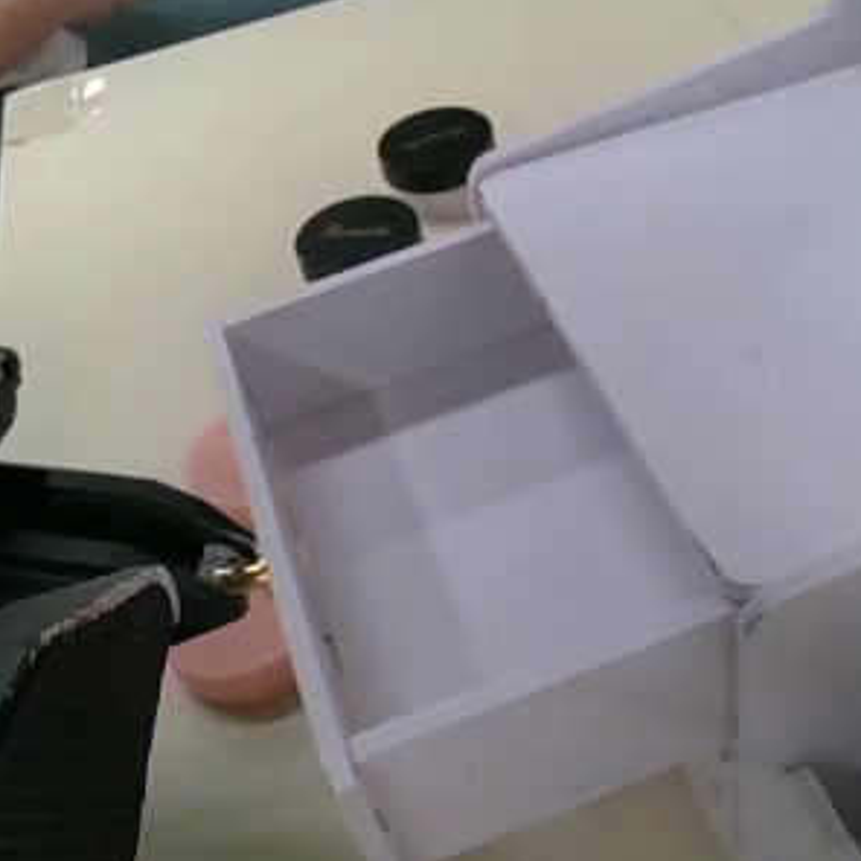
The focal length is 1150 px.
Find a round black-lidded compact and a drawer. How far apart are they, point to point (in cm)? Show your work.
Round black-lidded compact: pixel (353, 231), depth ≈ 47.7 cm
Drawer: pixel (507, 623), depth ≈ 26.4 cm
Difference across the image ≈ 15.0 cm
Depth difference = 47.7 − 26.4 = 21.3 cm
Total distance = √(difference across the image² + depth difference²) = √(15.0² + 21.3²) = 26.1 cm
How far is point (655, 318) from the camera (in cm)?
26.1
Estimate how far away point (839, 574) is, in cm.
20.4
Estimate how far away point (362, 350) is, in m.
0.31
